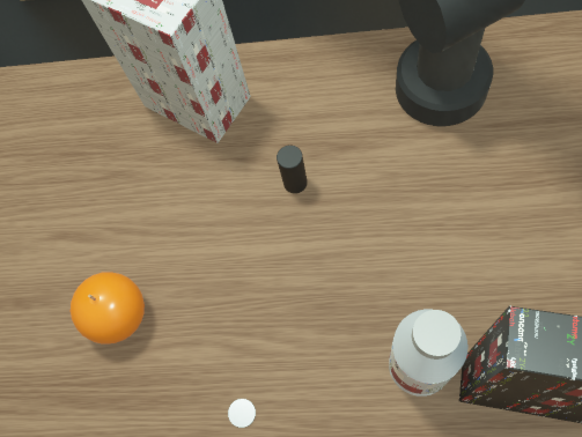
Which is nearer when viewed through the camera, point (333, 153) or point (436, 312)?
point (436, 312)

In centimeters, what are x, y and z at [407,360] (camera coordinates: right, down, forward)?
(8.0, 9.7, 42.1)

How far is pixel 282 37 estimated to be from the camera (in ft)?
5.696

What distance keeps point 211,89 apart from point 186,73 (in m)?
0.049

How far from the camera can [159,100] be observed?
603 mm

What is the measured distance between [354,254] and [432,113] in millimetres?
150

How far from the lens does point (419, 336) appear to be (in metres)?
0.396

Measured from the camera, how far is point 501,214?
55.9 cm

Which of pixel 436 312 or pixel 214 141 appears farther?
pixel 214 141

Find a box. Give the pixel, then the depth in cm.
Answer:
[557, 367], 33.8 cm

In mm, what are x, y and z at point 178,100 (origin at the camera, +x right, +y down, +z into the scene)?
(-104, -110, 573)

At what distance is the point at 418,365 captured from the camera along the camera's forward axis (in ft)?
1.367

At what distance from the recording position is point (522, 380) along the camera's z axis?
14.40 inches

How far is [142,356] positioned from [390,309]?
223 millimetres

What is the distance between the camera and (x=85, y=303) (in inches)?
19.98

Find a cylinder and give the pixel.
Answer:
(292, 169)

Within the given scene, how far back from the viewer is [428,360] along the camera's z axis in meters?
0.408

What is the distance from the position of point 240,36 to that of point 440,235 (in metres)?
1.337
